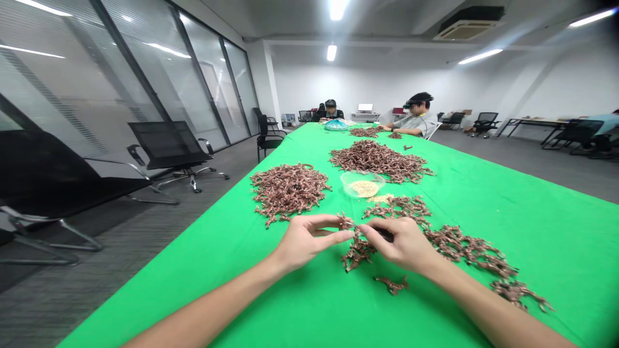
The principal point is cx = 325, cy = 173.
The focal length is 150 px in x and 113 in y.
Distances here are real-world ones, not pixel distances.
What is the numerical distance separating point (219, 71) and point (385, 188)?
7.229 metres

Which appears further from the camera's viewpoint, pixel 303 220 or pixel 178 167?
pixel 178 167

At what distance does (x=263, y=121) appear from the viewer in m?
2.297

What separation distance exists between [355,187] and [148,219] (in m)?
1.712

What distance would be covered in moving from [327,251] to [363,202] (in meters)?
0.209

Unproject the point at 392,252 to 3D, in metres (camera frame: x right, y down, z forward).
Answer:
(0.092, 0.145, 0.211)

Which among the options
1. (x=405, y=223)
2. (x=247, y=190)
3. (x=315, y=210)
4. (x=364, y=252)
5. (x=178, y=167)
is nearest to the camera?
(x=405, y=223)

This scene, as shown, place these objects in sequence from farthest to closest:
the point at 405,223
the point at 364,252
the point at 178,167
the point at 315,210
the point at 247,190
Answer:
1. the point at 178,167
2. the point at 247,190
3. the point at 315,210
4. the point at 364,252
5. the point at 405,223

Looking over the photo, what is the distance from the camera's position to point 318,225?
273 mm

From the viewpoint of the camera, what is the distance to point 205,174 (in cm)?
198.4

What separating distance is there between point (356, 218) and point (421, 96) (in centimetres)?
196.5

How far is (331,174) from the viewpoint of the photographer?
63.4 centimetres

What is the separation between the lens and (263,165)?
2.393ft

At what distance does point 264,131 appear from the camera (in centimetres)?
226.2

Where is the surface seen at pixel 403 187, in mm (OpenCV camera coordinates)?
(279, 67, 550)

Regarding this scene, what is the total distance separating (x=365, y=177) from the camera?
1.978 feet

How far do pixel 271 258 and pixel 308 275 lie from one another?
0.101 m

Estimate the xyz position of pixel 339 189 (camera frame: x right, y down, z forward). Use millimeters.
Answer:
(44, 73, 525)

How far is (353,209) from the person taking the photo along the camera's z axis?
16.83 inches

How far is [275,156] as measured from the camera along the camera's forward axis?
84.7 centimetres

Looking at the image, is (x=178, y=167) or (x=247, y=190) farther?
(x=178, y=167)

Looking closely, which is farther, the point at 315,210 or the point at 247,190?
the point at 247,190

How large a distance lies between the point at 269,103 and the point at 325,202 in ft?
16.187
